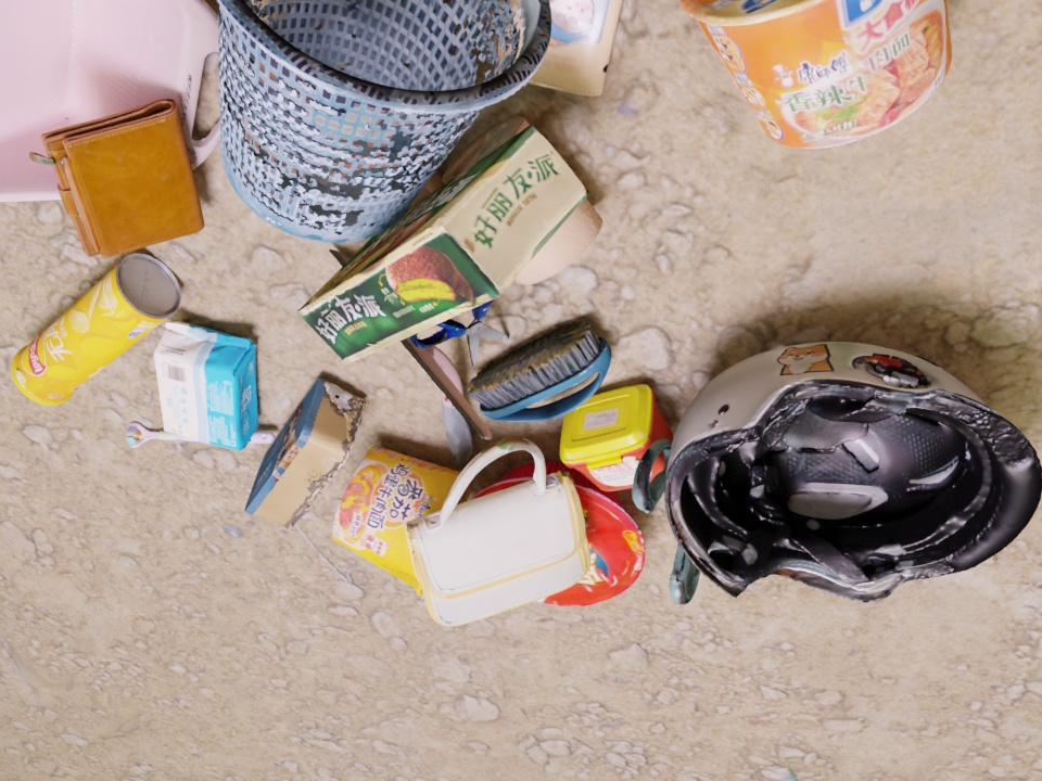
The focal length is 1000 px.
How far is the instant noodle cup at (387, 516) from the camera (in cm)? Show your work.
Edges: (409, 455), (375, 565)
Actual size parallel to the image plane ≈ 11.9 cm
Size in the image = √((409 − 375)² + (565 − 455)²) = 115 px
Depth = focal length × actual size ÷ size in the image = 1000 × 11.9 ÷ 115 = 103.5 cm
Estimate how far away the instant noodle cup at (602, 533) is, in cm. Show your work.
Edges: (524, 464), (612, 598)
Actual size parallel to the image plane ≈ 16.6 cm
Size in the image = √((612 − 524)² + (598 − 464)²) = 160 px
Depth = focal length × actual size ÷ size in the image = 1000 × 16.6 ÷ 160 = 103.8 cm
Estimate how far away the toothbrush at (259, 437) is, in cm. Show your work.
Edges: (125, 434), (275, 434)
Actual size parallel to the image plane ≈ 16.5 cm
Size in the image = 275 − 125 = 150 px
Depth = focal length × actual size ÷ size in the image = 1000 × 16.5 ÷ 150 = 110.0 cm
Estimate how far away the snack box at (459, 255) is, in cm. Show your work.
Edges: (338, 356), (562, 156)
Actual size parallel to the image plane ≈ 21.9 cm
Size in the image = √((562 − 338)² + (356 − 156)²) = 300 px
Depth = focal length × actual size ÷ size in the image = 1000 × 21.9 ÷ 300 = 73.0 cm
